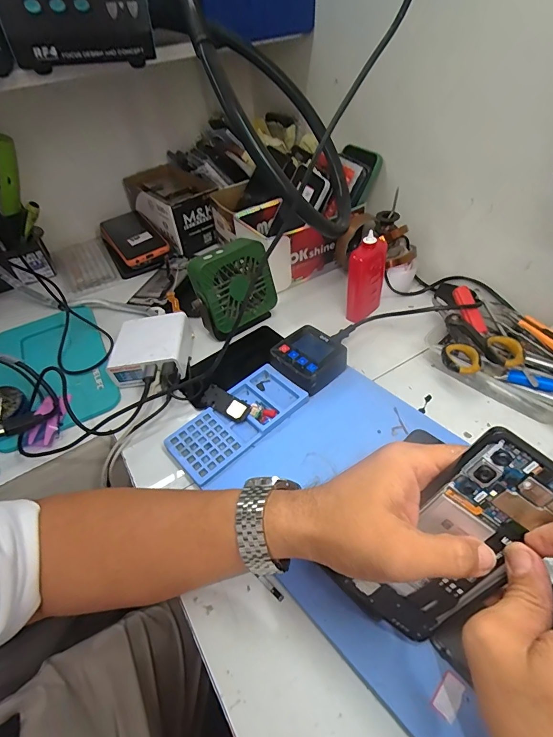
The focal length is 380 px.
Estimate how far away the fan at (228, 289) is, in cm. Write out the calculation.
Edges: (218, 247), (252, 327)
Actual size ≈ 11.2 cm
Size in pixels = √((252 - 218)² + (327 - 247)²) = 87 px
Distance from the camera = focal length × actual size / size in pixels = 380 × 11.2 / 87 = 48.9 cm
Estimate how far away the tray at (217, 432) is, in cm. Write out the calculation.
Edges: (179, 466), (285, 378)
Actual size ≈ 15.0 cm
Size in pixels = √((285 - 179)² + (466 - 378)²) = 138 px
Distance from the camera = focal length × actual size / size in pixels = 380 × 15.0 / 138 = 41.3 cm
